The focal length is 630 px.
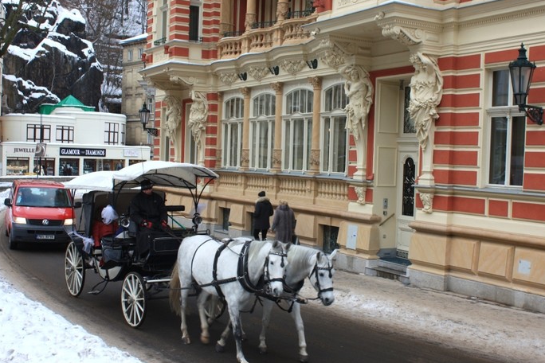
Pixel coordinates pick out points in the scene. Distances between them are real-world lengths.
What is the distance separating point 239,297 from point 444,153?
6646mm

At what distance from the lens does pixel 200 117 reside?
2300cm

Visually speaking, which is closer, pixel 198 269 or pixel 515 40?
pixel 198 269

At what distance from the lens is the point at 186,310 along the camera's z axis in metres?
10.1

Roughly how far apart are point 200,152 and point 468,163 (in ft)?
41.3

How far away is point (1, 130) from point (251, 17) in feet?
175

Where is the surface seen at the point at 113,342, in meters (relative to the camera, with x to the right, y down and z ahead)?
(-2.28, 2.32, 9.07)

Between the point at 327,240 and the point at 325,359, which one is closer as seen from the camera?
the point at 325,359

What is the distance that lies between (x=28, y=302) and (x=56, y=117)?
61.4m

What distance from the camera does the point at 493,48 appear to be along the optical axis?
12295mm

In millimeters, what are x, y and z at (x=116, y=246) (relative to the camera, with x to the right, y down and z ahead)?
(-2632, 1098, 10704)

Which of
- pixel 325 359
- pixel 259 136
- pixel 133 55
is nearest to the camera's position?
pixel 325 359

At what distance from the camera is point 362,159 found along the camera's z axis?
1527cm

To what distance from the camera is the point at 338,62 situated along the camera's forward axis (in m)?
15.4

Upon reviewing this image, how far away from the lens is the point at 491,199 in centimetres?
1221

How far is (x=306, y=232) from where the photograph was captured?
17.4m

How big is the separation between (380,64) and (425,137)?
268 centimetres

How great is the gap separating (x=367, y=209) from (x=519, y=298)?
181 inches

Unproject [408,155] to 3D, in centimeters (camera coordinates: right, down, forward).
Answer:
(328, -62, 1512)

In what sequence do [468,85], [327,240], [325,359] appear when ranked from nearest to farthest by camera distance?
[325,359] < [468,85] < [327,240]

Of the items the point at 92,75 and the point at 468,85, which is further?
the point at 92,75

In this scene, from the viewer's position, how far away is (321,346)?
902 cm

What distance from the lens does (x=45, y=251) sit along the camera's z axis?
59.8ft
